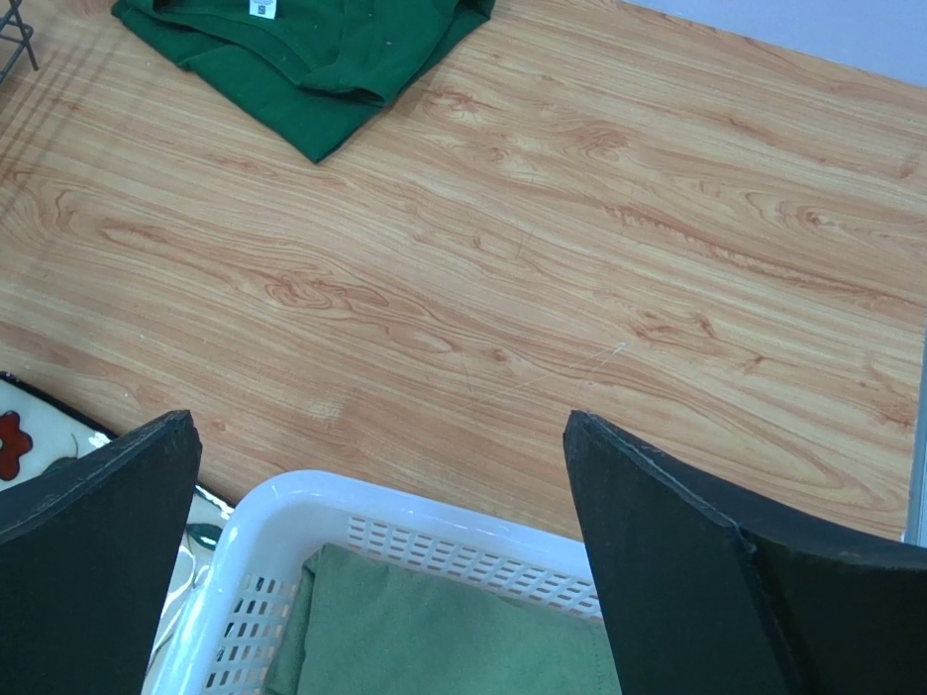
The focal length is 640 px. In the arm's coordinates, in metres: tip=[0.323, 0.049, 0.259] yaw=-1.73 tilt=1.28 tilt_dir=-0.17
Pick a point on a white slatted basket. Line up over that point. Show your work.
White slatted basket: at (310, 508)
Going straight down, the gripper lands at: (373, 517)
Error right in the image ≈ -0.028 m
Error up in the image ≈ 0.005 m
Image right, in the arm's axes = (cos(yaw), sin(yaw)) = (cos(-1.73), sin(-1.73)) = (-0.159, -0.987)
Image up, in the arm's axes = (-sin(yaw), cos(yaw)) = (0.987, -0.159)
Move = error right * image right + error up * image up = -0.028 * (-0.159, -0.987) + 0.005 * (0.987, -0.159) = (0.009, 0.027) m
Target = tip + move = (0.323, 0.049) + (0.009, 0.027) = (0.332, 0.076) m
Distance to move = sqrt(0.009^2 + 0.027^2) = 0.028 m
Lined up before the move (within 0.02 m)? 0.028 >= 0.02, so no
